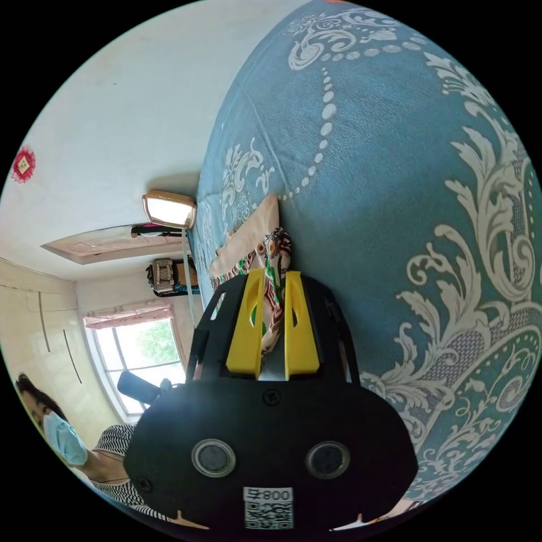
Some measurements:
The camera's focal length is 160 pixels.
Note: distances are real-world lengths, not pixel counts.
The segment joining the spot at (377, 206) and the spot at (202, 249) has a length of 1.172 meters.
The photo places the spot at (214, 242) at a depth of 0.728 meters.
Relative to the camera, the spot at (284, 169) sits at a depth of 0.230 meters.
